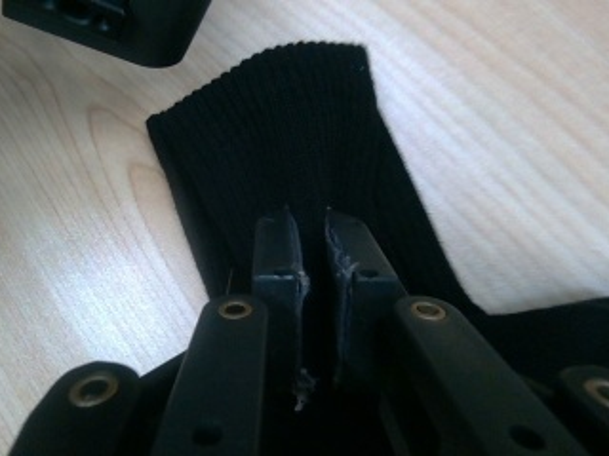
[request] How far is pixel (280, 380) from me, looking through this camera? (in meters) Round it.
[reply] 0.08 m
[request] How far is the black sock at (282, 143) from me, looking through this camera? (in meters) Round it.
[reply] 0.12 m
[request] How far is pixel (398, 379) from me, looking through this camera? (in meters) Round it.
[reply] 0.07 m
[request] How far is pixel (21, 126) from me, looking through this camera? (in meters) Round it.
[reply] 0.14 m
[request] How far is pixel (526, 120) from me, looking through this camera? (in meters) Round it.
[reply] 0.14 m
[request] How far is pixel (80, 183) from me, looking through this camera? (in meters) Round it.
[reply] 0.14 m
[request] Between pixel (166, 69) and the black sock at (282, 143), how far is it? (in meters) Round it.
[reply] 0.06 m
